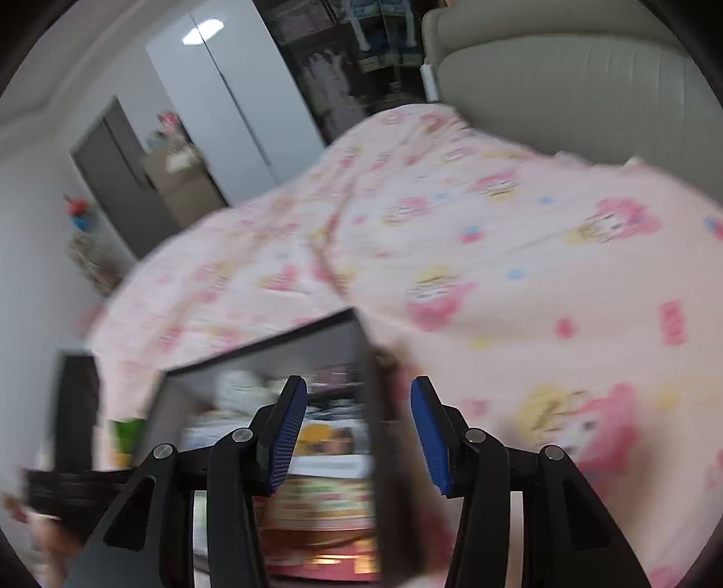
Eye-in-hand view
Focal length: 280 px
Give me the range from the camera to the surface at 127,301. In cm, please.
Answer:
87.2
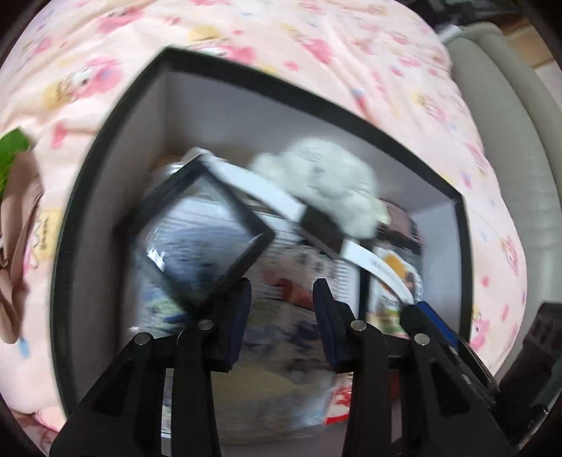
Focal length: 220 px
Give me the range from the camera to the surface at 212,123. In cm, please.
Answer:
11.7
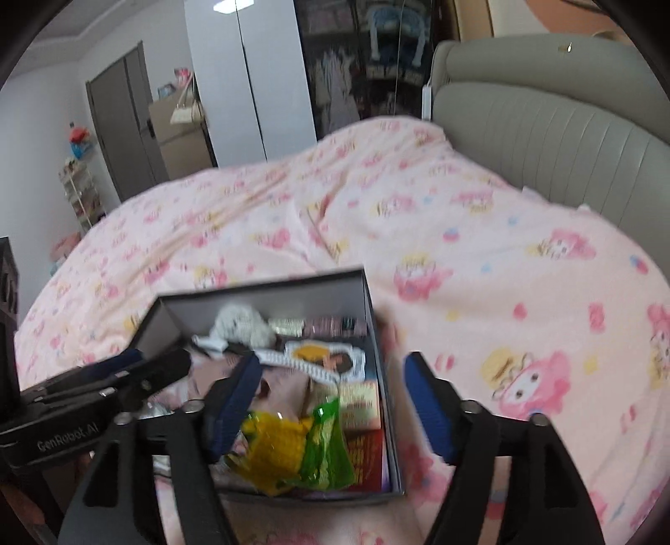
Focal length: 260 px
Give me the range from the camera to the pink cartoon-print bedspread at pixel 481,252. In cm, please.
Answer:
31.0
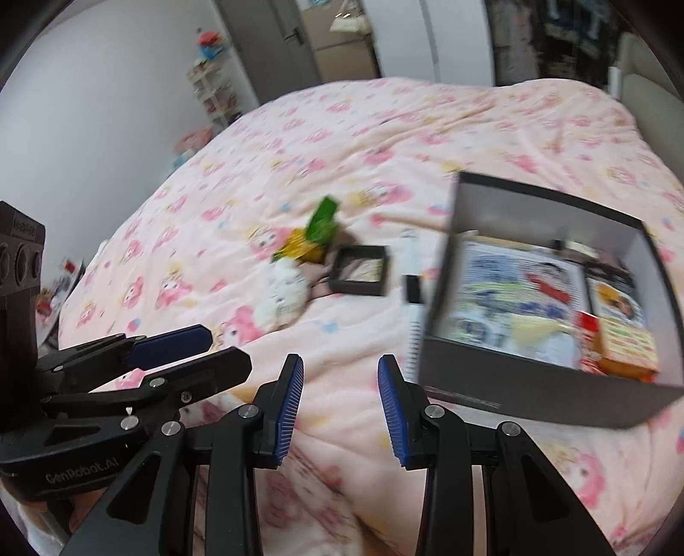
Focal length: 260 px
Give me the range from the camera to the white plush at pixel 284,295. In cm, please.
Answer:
30.7
